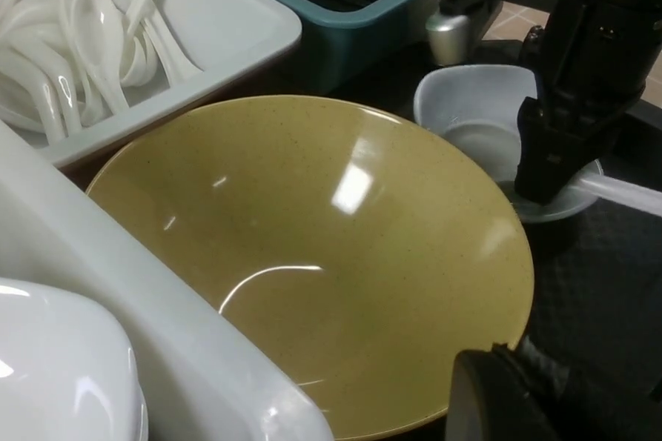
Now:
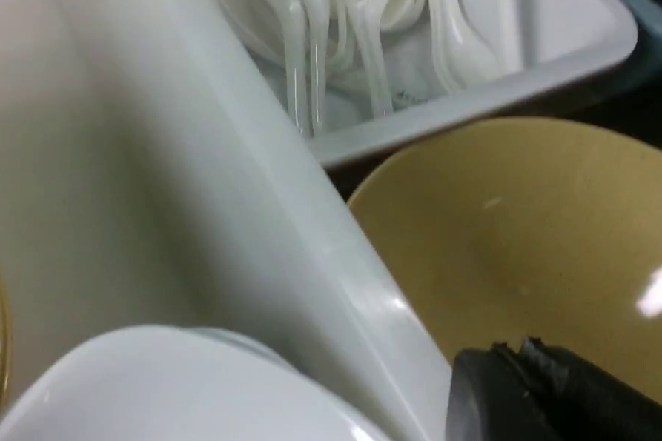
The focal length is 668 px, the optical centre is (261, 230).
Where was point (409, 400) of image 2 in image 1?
[109, 265]
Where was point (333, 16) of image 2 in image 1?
[78, 82]
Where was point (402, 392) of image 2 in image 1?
[103, 262]
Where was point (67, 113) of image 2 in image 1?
out of view
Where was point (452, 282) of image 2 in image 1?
[222, 251]
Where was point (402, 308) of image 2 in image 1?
[100, 212]
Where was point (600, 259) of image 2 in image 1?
[329, 196]
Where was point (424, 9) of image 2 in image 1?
[157, 61]
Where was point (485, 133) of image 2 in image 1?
[199, 118]
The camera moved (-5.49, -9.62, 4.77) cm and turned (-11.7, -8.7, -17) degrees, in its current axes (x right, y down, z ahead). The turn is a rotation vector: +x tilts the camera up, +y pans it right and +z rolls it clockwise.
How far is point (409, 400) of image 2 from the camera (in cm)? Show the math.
Match in image 1: (109, 265)
Lens distortion: small
Corrected for the turn = (109, 265) rotated by (11.7, 8.7, 17) degrees = (227, 99)
Parallax in y = 99 - 400 = -301 px
Pixels from centre = 99 - 230 = -131 px
Depth = (focal length * move down - pixels from centre * move ahead) / parallax = (668 * (-9.62) - (-131) * 4.77) / (-301) = (-6426.16 - (-624.87)) / (-301) = -5801.29 / (-301) = 19.3 cm
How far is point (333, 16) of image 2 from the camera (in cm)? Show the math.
Match in image 1: (78, 82)
Lens distortion: small
Corrected for the turn = (78, 82) rotated by (11.7, 8.7, 17) degrees = (247, -98)
Parallax in y = -98 - 16 = -114 px
Pixels from centre = -98 - 230 = -328 px
Depth = (focal length * move down - pixels from centre * move ahead) / parallax = (668 * (-9.62) - (-328) * 4.77) / (-114) = (-6426.16 - (-1564.56)) / (-114) = -4861.6 / (-114) = 42.6 cm
